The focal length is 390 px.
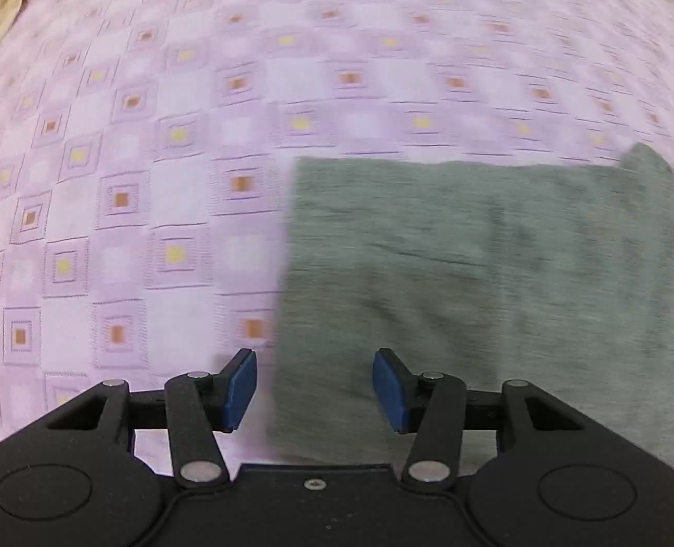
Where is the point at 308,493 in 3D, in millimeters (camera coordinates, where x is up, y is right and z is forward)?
(-36, -4, 56)

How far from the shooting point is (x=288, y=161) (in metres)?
0.23

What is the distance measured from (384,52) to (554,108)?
14.4 cm

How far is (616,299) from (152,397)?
0.850 feet

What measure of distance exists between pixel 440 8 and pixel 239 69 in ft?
0.66

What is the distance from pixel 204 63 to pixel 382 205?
0.18 meters

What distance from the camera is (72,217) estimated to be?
209mm

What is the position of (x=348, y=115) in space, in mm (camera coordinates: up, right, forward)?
(102, 8, 237)

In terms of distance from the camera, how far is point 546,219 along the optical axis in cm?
19.9

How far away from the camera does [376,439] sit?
0.18 m

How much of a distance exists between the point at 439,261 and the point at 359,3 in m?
0.26

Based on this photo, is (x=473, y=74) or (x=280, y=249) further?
(x=473, y=74)

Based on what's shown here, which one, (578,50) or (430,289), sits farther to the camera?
(578,50)

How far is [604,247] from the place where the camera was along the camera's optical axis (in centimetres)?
20.5

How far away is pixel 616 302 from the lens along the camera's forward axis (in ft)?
0.67

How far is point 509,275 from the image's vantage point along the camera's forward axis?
0.19 meters

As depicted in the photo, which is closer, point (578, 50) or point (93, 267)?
point (93, 267)

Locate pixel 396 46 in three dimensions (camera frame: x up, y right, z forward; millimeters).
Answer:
(177, 48, 264)

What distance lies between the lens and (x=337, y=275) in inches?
7.77

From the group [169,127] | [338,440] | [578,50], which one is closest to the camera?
[338,440]

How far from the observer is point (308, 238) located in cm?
20.6

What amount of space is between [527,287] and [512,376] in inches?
1.94

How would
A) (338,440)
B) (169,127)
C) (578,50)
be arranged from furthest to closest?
(578,50), (169,127), (338,440)
